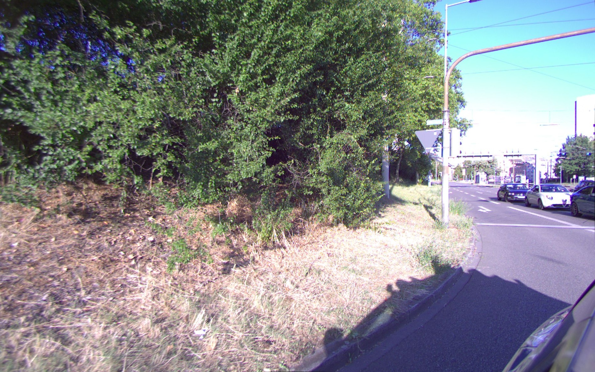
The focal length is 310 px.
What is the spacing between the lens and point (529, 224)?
35.8ft

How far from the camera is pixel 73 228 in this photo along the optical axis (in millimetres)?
4029

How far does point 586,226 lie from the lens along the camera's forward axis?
34.1 ft

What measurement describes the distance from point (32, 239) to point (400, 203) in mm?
13582

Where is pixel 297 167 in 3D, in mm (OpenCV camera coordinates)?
(67, -248, 5400)

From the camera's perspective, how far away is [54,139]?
3414 millimetres

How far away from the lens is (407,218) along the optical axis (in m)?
10.4

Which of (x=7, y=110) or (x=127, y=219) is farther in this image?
(x=127, y=219)

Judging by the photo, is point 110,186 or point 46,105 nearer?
point 46,105

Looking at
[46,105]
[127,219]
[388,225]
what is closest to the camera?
[46,105]

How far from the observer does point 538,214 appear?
14.2m

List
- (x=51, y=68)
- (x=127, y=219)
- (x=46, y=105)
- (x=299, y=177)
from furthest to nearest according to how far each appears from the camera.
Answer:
(x=299, y=177)
(x=127, y=219)
(x=46, y=105)
(x=51, y=68)

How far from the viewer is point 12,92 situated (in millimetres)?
3201

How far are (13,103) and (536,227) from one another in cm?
1355

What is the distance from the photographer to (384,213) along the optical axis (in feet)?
32.1

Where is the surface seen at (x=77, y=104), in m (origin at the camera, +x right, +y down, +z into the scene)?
(-2.33, -0.80, 3.32)

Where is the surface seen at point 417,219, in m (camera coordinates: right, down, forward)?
(4.22, 1.22, 10.43)

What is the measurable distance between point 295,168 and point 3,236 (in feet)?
15.0

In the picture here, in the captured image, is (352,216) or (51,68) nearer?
(51,68)

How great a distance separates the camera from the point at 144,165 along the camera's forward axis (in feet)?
20.8

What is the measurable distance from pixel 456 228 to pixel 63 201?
30.6ft

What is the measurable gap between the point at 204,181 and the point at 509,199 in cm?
2696

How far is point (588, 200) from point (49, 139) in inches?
718
